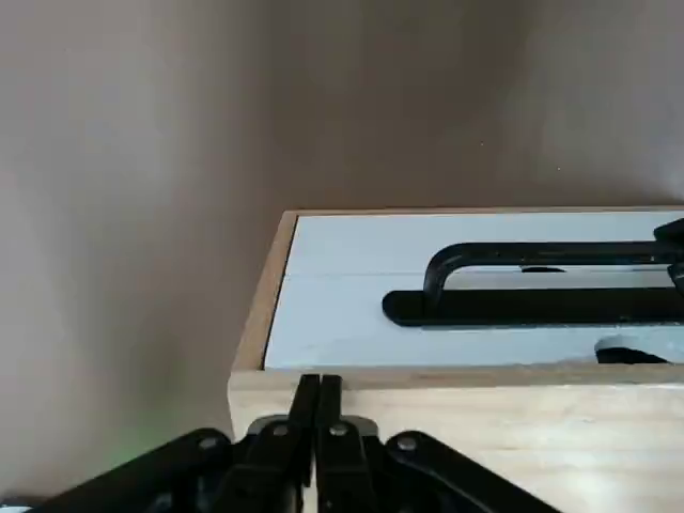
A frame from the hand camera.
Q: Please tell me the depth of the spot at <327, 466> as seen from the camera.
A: 9.1 centimeters
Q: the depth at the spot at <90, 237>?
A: 35.2 centimeters
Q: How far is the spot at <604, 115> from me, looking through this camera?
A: 31.0 centimeters
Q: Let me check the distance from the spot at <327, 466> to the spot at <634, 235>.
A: 27.1 centimeters
